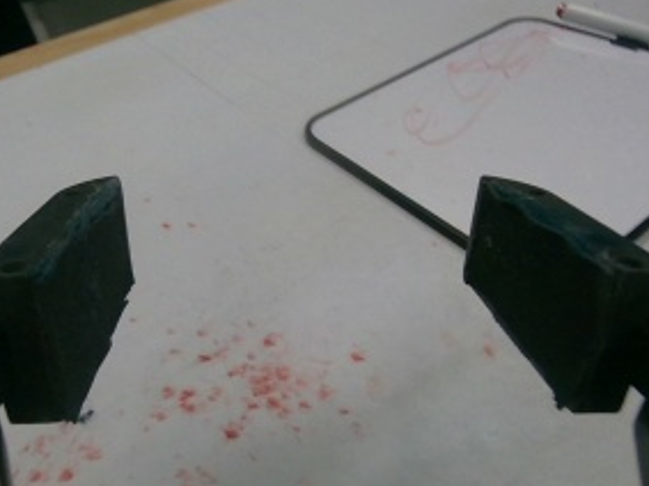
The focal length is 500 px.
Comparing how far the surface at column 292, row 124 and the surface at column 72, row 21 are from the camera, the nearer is the surface at column 292, row 124.
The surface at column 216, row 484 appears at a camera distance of 147 mm.
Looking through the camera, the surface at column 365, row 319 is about 190 mm away.
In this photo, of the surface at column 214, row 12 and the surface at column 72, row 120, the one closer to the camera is the surface at column 72, row 120.
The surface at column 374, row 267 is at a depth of 208 mm.
